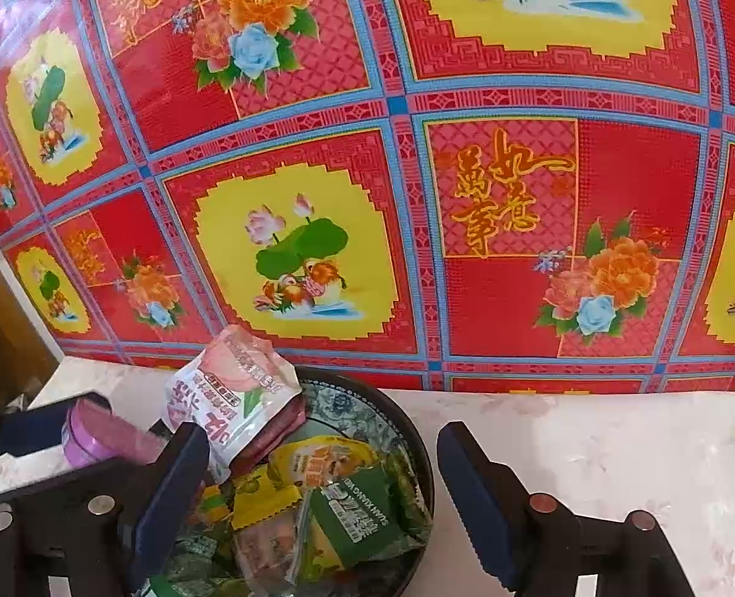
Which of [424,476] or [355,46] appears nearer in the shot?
[355,46]

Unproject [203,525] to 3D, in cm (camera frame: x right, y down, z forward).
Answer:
(-7.1, 10.1, 13.5)

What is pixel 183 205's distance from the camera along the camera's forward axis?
198 mm

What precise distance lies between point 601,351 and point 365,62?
0.623 ft

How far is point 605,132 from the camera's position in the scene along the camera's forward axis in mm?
125

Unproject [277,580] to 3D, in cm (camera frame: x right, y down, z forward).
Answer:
(-3.2, 10.9, 11.5)

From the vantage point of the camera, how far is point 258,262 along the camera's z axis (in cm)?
21.1

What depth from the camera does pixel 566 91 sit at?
0.120 meters

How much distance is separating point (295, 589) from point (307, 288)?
0.155 m

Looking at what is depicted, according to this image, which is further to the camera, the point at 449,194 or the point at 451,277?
the point at 451,277

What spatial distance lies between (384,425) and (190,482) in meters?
0.116

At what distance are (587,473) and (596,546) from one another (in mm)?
113

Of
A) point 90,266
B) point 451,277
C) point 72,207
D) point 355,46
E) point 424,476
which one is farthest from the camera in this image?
point 90,266

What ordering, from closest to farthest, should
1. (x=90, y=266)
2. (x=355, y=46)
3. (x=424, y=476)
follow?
(x=355, y=46) → (x=424, y=476) → (x=90, y=266)

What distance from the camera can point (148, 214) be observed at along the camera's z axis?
20.6 centimetres

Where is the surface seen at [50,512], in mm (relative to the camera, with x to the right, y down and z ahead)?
(-85, 58, 64)

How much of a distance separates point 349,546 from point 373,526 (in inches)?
0.42

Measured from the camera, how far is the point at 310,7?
0.122 meters

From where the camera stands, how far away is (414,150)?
0.504 ft

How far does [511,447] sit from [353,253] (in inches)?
5.04

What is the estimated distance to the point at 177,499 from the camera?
0.254ft

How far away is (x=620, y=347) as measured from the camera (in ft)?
0.597

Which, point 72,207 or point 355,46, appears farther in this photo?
point 72,207
